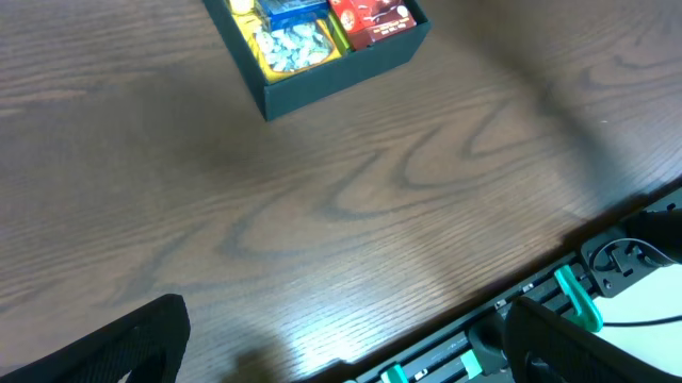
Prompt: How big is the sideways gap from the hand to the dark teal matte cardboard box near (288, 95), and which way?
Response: Left by 5.8 cm

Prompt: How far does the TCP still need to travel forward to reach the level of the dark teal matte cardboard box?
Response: 29.9 cm

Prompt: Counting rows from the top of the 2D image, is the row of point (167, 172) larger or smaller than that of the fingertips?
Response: Smaller

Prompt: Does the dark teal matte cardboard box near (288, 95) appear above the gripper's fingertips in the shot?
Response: Yes

